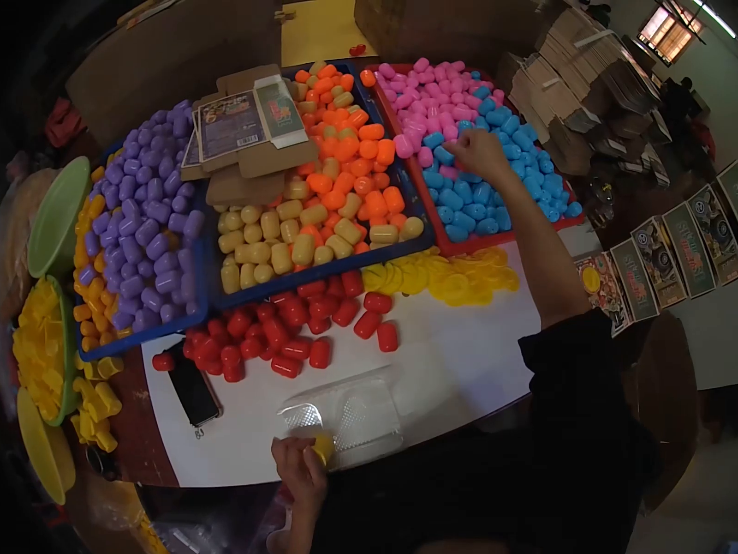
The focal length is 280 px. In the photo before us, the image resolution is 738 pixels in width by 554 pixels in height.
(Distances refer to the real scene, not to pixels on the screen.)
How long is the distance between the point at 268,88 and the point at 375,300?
1.593ft

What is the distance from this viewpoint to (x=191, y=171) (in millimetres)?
390

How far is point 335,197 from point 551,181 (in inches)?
16.94

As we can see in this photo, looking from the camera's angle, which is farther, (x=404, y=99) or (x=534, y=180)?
(x=404, y=99)

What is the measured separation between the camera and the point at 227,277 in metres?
0.402

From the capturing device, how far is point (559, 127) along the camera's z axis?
0.449 meters

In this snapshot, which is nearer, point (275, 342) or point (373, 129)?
point (275, 342)

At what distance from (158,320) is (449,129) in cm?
66.2

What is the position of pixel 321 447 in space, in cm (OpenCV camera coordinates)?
(-7.6, 24.8, 35.9)

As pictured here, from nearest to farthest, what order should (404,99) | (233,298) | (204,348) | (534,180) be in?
(204,348)
(233,298)
(534,180)
(404,99)

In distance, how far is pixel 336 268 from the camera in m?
0.424

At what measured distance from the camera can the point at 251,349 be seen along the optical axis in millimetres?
386

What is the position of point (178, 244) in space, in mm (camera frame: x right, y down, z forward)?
(-329, -53, 404)

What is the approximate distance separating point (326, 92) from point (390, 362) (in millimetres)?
601

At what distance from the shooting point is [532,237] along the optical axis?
31.0cm

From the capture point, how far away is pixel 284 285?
0.403 m

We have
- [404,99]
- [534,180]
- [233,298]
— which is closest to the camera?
[233,298]

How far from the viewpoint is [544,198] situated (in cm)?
44.6

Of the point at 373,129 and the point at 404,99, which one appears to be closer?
the point at 373,129

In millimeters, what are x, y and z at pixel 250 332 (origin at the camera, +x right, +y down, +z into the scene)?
(-188, 86, 415)

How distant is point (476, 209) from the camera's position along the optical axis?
0.468 metres

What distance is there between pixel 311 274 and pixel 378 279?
0.119 meters

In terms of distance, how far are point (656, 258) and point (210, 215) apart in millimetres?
835
